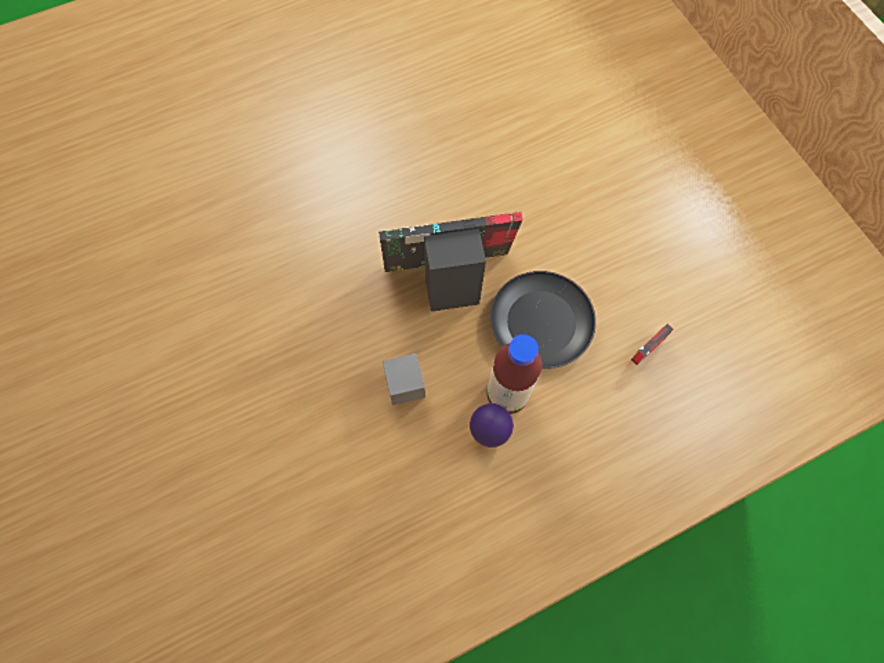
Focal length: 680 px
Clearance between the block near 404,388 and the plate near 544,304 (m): 0.105 meters
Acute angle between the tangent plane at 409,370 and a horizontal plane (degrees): 0 degrees
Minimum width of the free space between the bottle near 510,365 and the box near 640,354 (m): 0.141 meters
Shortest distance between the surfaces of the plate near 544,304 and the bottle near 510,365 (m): 0.014 meters
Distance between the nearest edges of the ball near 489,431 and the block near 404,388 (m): 0.065 meters
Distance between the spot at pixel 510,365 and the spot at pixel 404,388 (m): 0.155 meters
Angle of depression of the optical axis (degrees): 68 degrees
